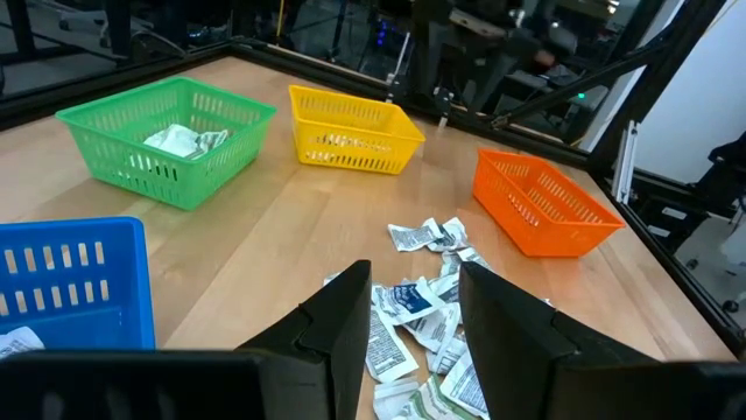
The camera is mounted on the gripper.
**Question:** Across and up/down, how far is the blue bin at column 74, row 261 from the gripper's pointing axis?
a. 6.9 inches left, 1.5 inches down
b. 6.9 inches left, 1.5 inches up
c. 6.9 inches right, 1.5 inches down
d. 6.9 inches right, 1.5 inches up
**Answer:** a.

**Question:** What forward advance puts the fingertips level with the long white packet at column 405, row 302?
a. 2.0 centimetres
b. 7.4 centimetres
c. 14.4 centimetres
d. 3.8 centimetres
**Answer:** c.

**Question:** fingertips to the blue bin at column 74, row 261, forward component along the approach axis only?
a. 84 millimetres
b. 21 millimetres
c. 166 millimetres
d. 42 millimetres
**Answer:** a.

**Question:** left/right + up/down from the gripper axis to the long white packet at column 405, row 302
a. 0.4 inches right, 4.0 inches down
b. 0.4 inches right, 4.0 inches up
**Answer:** a.

